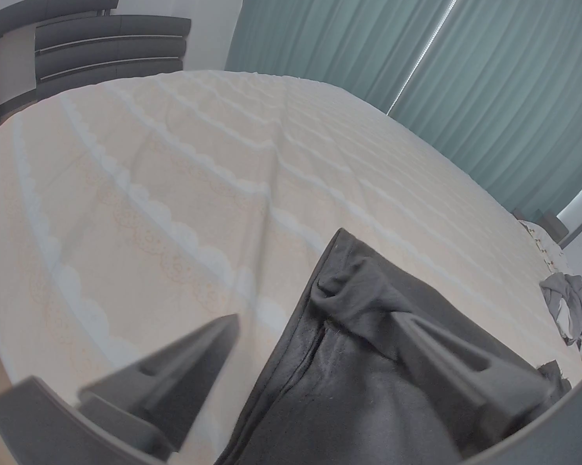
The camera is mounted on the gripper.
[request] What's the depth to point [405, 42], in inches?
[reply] 35.2 inches.
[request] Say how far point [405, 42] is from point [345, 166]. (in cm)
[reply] 150.3 centimetres.
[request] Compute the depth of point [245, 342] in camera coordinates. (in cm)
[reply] 10.7 centimetres.
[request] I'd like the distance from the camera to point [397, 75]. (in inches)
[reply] 41.8 inches.
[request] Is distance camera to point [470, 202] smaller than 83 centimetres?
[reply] Yes.
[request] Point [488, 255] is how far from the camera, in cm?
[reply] 29.8 centimetres.
